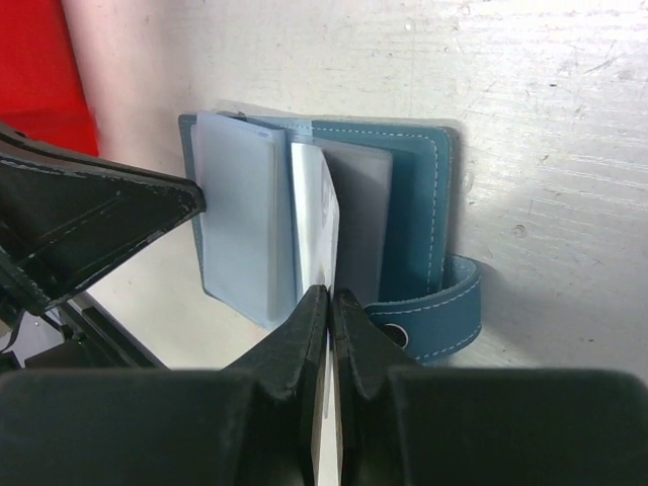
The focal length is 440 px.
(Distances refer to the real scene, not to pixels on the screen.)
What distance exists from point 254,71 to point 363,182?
3.11 inches

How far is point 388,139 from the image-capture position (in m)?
0.14

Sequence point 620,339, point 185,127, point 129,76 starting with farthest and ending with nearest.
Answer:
1. point 129,76
2. point 185,127
3. point 620,339

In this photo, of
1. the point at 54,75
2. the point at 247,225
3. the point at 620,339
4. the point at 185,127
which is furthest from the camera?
the point at 54,75

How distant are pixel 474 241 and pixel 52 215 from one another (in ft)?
0.56

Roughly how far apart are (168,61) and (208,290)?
0.402ft

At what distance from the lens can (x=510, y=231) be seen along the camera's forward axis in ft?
0.42

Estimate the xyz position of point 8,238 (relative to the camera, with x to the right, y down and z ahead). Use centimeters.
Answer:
(-12.6, -0.2, 17.8)

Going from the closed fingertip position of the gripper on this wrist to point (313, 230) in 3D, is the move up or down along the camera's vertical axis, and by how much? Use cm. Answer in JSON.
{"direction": "up", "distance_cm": 2.3}

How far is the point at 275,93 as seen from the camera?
0.594 feet

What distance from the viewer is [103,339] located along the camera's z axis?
46.8cm

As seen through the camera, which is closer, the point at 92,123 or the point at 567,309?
the point at 567,309

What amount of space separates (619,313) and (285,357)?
0.303 feet

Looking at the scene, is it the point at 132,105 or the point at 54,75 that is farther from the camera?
the point at 54,75

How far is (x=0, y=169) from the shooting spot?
0.17 meters

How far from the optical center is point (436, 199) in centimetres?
13.6

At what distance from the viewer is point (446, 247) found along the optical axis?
0.15 metres

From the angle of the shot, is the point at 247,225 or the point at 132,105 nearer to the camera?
the point at 247,225

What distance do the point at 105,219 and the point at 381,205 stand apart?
5.05 inches

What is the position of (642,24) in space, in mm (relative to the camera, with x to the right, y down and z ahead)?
(70, -48, 94)

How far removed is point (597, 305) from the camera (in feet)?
0.39

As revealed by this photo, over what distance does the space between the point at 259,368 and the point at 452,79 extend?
0.10m

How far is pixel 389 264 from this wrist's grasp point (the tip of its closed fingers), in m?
0.02

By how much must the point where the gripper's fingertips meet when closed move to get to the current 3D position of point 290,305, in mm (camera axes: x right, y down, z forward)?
(-17, 11, 53)

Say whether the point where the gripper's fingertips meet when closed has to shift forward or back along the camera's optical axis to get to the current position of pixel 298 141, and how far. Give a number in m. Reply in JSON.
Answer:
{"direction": "forward", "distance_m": 0.023}

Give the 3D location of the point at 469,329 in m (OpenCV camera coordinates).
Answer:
(0.045, 0.027, 0.133)

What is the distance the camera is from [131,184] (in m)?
0.20
